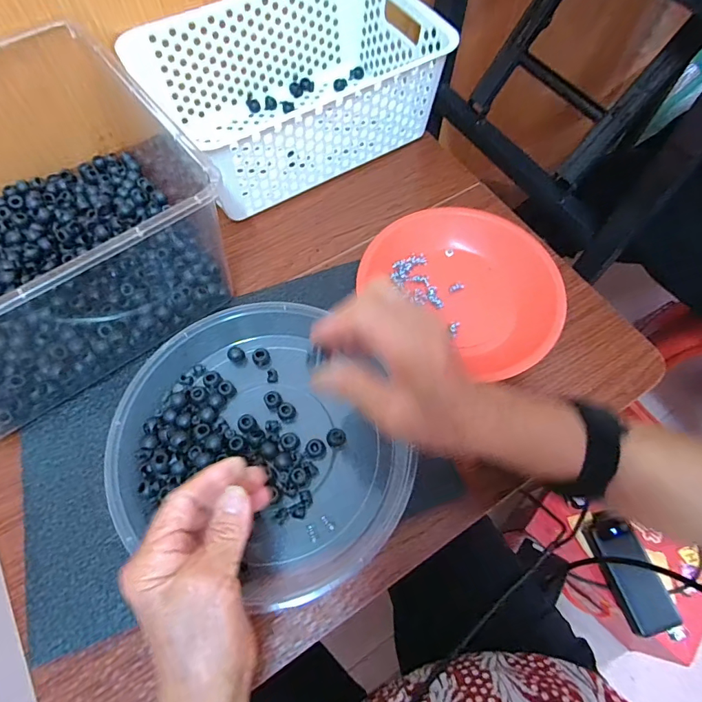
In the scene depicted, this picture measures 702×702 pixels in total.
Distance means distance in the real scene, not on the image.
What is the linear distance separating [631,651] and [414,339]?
84.7 cm

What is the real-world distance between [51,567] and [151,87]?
1.619 feet

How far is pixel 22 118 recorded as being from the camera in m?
0.46

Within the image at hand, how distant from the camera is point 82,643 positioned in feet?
1.03

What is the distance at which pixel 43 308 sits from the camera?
0.39 m

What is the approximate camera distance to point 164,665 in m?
0.21

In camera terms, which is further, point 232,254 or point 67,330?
point 232,254

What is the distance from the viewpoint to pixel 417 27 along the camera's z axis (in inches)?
19.02

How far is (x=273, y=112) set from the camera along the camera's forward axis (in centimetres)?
56.2

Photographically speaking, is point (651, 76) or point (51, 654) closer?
point (51, 654)

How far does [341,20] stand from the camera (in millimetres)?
552

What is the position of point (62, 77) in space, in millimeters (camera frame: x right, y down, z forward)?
(-298, -283, 447)

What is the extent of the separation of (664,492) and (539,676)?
0.631 ft

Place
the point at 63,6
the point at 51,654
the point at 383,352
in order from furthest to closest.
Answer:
the point at 63,6 > the point at 51,654 > the point at 383,352

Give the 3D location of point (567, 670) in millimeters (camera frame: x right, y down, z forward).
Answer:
(178, 263, 356)

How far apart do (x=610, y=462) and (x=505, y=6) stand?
78.4 cm

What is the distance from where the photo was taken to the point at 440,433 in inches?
9.82

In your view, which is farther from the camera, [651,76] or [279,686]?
[279,686]

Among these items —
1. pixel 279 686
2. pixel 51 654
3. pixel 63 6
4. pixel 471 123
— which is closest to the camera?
pixel 51 654

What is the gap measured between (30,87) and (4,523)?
422 millimetres

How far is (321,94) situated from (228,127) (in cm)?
13.3

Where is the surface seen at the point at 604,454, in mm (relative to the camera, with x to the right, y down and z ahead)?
(160, 65, 273)

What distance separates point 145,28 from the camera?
45.4cm
